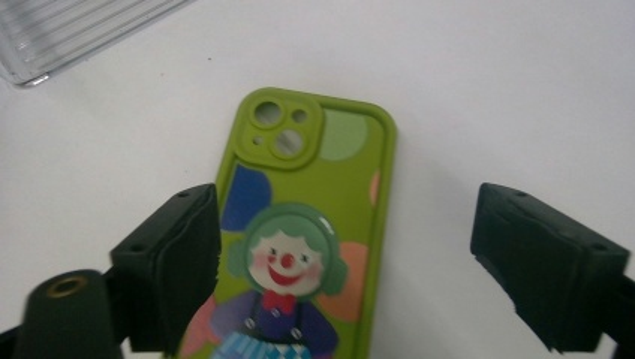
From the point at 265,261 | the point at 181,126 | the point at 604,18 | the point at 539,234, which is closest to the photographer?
the point at 539,234

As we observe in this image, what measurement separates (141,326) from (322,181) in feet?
0.314

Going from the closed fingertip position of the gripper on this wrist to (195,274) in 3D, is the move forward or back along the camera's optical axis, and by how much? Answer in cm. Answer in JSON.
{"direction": "back", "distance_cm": 3.6}

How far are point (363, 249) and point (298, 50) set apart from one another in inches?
4.55

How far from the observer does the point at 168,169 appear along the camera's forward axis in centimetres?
15.8

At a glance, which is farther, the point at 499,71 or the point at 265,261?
the point at 499,71

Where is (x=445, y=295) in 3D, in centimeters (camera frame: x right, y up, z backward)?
(5.5, -5.0, -13.9)

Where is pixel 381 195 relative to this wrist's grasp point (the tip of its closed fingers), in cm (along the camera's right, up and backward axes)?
(2.0, -0.1, -3.3)

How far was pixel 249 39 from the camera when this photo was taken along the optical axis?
7.30 inches

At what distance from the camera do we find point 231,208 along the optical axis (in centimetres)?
14.3

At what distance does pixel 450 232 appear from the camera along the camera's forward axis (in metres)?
0.148

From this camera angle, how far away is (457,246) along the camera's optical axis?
146 millimetres

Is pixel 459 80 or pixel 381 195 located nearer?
pixel 381 195

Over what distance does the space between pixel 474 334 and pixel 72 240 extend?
7.10 inches

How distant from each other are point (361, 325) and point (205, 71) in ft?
0.491

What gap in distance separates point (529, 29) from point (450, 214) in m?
0.127

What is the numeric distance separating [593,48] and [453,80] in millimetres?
86

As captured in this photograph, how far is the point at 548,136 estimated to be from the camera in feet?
0.542

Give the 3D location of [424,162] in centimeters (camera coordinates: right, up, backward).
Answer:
(5.3, 0.8, -16.0)

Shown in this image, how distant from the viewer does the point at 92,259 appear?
0.472 ft

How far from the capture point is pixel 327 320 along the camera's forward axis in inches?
5.12

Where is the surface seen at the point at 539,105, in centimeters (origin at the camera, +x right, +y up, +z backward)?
(11.8, 3.9, -17.1)

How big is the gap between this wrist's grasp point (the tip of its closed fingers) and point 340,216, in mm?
31

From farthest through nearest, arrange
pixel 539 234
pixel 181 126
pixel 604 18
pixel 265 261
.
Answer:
pixel 604 18 > pixel 181 126 > pixel 265 261 > pixel 539 234

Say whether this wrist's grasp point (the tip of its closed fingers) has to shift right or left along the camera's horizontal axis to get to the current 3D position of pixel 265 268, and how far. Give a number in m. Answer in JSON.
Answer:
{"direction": "left", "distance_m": 0.030}

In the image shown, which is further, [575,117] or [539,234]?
[575,117]

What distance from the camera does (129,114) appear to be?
0.554ft
